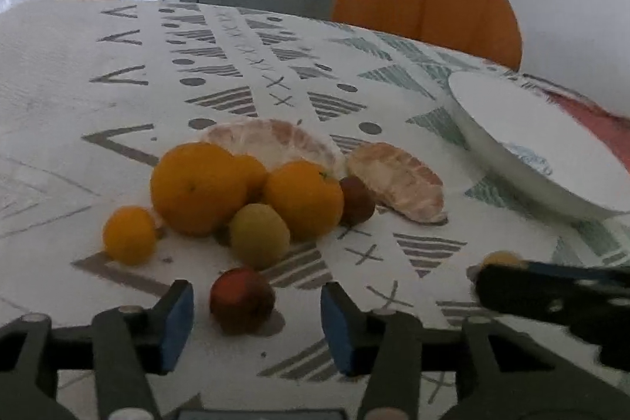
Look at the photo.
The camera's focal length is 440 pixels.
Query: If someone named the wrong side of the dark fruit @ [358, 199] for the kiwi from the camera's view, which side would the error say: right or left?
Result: Right.
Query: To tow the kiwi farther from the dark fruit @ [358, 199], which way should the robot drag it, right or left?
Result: Left.
